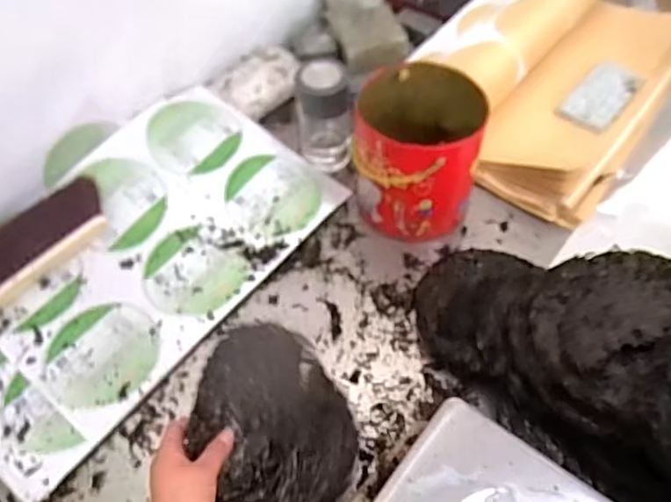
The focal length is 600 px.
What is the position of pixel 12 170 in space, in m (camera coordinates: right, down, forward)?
(-0.421, -0.105, 0.788)

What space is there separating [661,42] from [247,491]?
962 millimetres

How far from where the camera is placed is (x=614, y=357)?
0.618 m

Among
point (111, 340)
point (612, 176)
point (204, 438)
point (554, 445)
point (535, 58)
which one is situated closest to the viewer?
point (204, 438)

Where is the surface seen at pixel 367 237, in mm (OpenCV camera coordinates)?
(45, -19, 854)

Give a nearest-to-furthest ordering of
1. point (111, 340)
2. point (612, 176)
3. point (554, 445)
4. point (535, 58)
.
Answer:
point (554, 445)
point (111, 340)
point (612, 176)
point (535, 58)

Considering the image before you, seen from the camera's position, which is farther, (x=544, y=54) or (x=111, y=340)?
(x=544, y=54)

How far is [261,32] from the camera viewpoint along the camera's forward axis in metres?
1.022

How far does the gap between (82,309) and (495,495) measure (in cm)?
55.5

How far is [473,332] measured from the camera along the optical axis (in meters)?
0.717

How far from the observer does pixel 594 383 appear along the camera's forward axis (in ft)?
2.007

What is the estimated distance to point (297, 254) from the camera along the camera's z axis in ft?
2.732

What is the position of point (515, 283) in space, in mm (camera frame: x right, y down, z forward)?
(229, 41, 766)

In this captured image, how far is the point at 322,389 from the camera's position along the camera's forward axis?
67.0cm

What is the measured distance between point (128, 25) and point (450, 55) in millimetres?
474

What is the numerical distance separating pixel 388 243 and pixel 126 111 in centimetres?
42.6

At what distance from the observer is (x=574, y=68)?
0.995 m

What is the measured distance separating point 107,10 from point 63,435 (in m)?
0.522

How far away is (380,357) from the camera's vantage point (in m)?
0.754

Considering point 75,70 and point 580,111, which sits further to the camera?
point 580,111

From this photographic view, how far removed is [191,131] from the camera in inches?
35.56

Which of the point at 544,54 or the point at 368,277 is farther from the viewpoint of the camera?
the point at 544,54

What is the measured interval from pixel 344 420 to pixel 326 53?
24.00 inches
